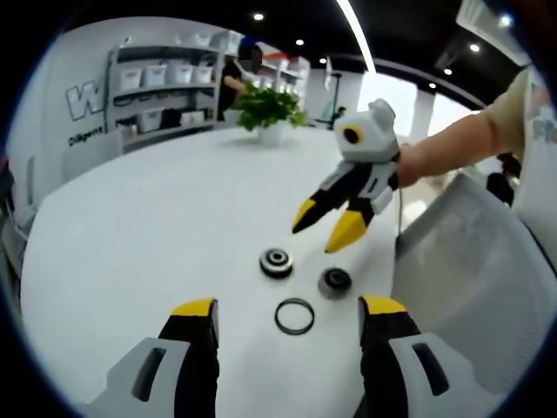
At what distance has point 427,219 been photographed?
0.273 m

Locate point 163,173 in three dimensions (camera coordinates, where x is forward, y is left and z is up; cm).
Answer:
(48.0, 38.1, 12.7)

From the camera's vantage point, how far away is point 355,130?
0.630 ft

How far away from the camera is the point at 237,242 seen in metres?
0.275

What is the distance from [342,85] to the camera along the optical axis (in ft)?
13.053

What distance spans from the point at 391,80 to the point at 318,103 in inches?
86.45

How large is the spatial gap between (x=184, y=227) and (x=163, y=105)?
2564 mm

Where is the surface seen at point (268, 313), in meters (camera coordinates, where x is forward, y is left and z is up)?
(0.185, 0.018, -0.109)

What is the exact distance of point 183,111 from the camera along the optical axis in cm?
207.4

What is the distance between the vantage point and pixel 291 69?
10.240ft

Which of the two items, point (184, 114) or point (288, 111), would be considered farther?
point (184, 114)

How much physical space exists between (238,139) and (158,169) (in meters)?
0.516

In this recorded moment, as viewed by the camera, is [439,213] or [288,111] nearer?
[439,213]

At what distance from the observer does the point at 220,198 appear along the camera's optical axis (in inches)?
14.94

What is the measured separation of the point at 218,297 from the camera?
19.2 centimetres

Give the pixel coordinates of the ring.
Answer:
(295, 316)

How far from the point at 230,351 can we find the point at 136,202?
0.390 metres

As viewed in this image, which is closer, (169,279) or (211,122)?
(169,279)
